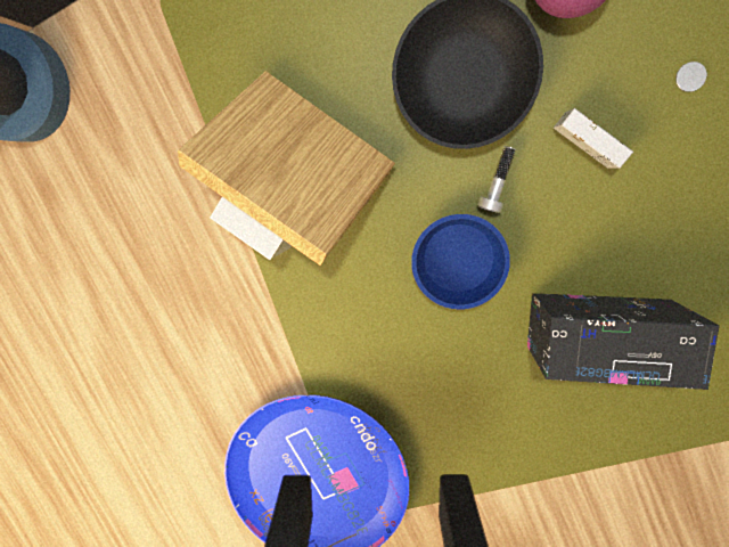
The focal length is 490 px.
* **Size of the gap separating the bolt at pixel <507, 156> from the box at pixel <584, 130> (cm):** 3.1
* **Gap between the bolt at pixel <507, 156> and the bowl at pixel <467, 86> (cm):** 1.1
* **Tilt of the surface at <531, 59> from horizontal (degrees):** 55
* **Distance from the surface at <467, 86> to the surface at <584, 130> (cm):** 8.9
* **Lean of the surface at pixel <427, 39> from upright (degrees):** 53
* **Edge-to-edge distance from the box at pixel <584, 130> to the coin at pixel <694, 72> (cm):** 5.7
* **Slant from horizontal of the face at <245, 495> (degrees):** 28
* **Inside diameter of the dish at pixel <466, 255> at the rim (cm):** 6.7
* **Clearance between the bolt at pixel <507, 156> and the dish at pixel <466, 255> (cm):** 0.7
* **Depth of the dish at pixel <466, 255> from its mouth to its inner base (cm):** 1.8
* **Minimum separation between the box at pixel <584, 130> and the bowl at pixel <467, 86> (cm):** 2.4
